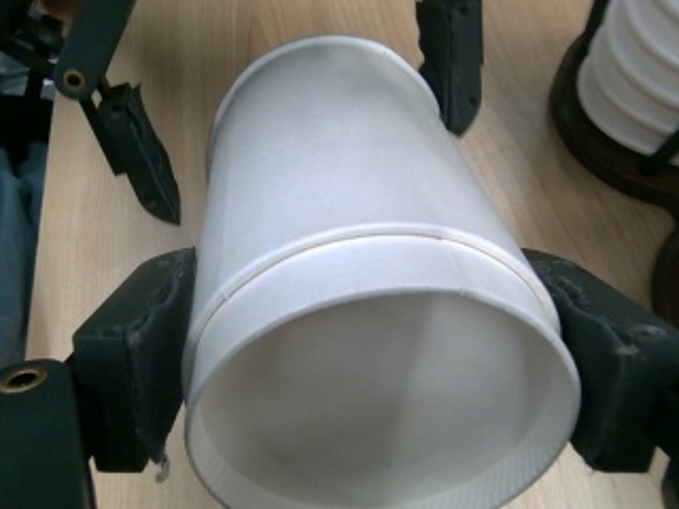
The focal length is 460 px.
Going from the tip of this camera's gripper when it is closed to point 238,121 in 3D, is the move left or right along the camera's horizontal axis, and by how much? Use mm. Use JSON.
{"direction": "left", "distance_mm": 25}

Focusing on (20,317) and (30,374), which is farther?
(20,317)

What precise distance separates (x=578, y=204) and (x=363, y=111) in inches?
5.92

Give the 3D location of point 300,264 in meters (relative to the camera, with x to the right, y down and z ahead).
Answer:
(-0.005, 0.001, 0.062)

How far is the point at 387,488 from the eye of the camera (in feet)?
0.282

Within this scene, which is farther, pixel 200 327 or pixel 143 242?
pixel 143 242

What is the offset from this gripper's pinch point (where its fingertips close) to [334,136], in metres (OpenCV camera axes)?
(-0.004, -0.027, -0.031)

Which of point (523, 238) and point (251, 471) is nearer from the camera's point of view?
point (251, 471)

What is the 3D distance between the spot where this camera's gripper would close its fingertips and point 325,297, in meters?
0.056

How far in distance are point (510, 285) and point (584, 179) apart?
0.168 metres

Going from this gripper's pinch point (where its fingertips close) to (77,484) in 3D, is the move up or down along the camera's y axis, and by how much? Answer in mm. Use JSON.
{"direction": "down", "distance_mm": 18}

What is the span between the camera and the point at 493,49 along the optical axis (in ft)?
0.792

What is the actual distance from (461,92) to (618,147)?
3.81 inches

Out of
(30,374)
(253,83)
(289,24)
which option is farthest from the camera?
(289,24)

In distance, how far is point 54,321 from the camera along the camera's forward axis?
20.4 centimetres

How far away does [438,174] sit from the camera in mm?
78

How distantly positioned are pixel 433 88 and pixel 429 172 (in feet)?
0.273

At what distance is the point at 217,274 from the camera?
69 mm

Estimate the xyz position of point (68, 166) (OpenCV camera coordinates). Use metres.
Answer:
(-0.145, -0.047, 0.239)

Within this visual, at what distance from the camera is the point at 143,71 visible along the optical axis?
0.856 feet

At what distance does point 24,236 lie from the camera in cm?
22.8

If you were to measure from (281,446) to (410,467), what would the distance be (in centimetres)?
2.4

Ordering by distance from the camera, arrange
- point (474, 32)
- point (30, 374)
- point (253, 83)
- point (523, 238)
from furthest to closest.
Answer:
1. point (523, 238)
2. point (474, 32)
3. point (253, 83)
4. point (30, 374)

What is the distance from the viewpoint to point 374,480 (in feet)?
0.281

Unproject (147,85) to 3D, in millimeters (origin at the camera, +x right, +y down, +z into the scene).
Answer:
(-109, -96, 256)

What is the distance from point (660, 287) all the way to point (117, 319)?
189 millimetres

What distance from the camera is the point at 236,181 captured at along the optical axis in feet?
0.273
